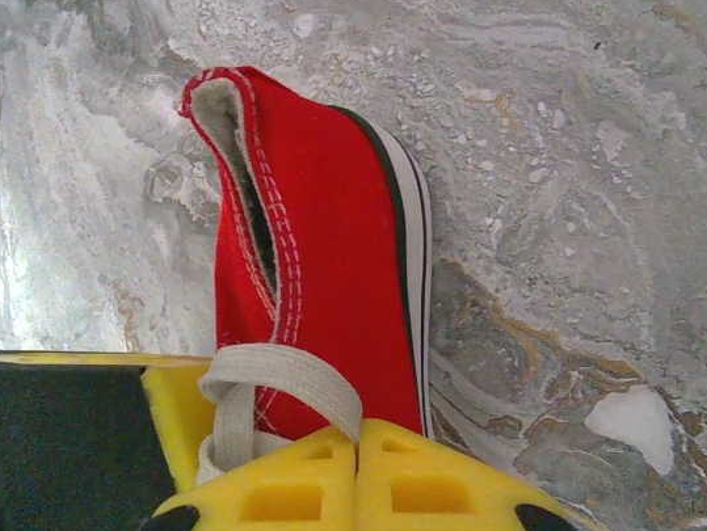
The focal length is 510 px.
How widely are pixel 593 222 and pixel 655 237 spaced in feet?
0.051

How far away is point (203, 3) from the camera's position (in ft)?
0.777

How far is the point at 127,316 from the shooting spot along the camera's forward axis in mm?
248

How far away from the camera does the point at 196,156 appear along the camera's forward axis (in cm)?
23.0

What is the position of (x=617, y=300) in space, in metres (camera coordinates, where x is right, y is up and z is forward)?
(0.070, -0.009, 0.136)

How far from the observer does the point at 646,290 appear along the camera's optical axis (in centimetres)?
13.3

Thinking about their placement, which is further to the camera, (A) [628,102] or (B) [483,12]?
(B) [483,12]

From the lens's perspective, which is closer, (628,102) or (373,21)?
(628,102)

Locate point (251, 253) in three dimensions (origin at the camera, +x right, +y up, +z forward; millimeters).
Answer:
(-28, 3, 140)

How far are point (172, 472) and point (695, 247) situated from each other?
0.444 ft

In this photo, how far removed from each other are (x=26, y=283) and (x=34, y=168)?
7.1cm

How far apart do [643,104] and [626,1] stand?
0.030 metres

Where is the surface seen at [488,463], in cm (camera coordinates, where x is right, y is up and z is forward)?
(4.0, -5.8, 15.1)

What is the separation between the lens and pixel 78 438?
0.335 ft

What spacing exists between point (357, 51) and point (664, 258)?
12.4 cm

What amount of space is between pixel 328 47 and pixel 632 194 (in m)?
0.122

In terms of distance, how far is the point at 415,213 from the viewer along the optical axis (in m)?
0.151

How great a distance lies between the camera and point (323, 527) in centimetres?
6.1

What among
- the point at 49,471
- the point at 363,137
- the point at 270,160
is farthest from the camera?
the point at 363,137

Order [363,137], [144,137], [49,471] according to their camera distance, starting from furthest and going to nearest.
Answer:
[144,137] > [363,137] > [49,471]

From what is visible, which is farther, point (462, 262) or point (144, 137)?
point (144, 137)

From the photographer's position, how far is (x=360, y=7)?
0.189 meters

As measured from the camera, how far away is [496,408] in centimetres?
15.1
